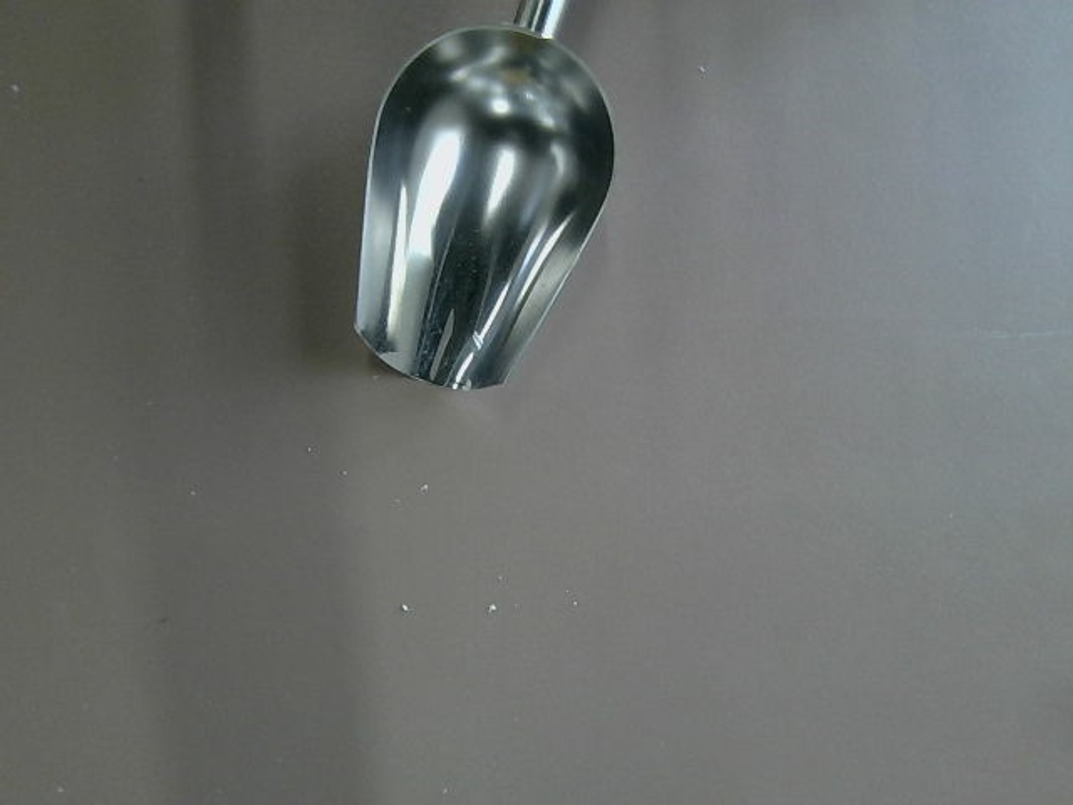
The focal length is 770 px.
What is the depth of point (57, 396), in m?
0.336
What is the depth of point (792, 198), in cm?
35.4
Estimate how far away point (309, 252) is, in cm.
34.1
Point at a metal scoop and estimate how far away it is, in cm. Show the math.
Pixel: (483, 208)
Edge pixels: (368, 181), (601, 203)
Size in the image = sqrt((601 - 368)^2 + (203 - 181)^2) = 234 px
True size ≈ 9.4 cm
Distance = focal length * true size / size in the image = 770 * 9.4 / 234 = 30.9 cm
